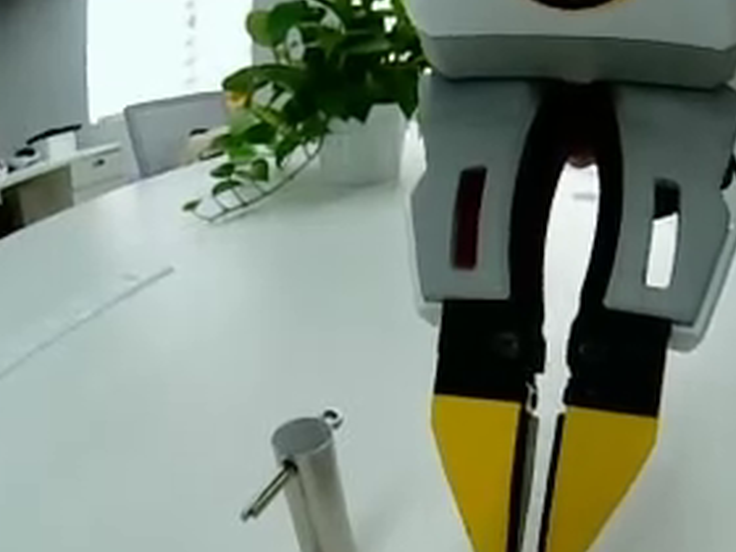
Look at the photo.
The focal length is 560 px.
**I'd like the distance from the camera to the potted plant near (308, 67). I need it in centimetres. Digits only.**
79

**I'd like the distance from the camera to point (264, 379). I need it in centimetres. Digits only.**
33

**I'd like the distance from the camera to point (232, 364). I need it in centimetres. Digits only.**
35

